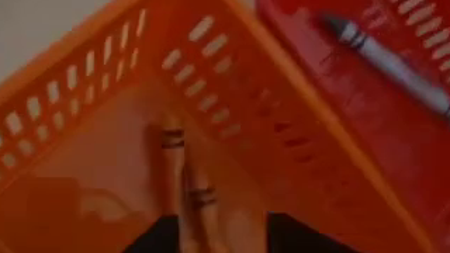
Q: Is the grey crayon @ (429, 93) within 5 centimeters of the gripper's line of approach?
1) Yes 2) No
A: 2) No
